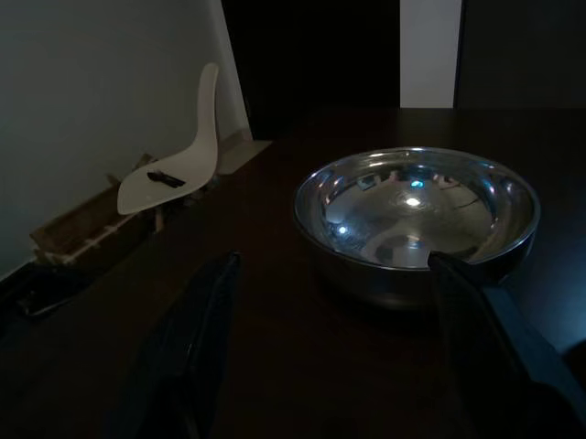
Input: Which one is less deep in the scene, the spot at pixel (57, 397) or the steel bowl located at (416, 214)?
Output: the spot at pixel (57, 397)
Input: Which is nearer in depth, the spot at pixel (158, 292) or the spot at pixel (548, 306)?
Output: the spot at pixel (548, 306)
Input: i need the depth for the spot at pixel (481, 312)
No need to be exact. Write numbers in words.
Output: eight centimetres
Input: How far into the scene is the spot at pixel (99, 348), counting from the camera? No need to be exact. Write numbers in words.
Output: twenty-six centimetres
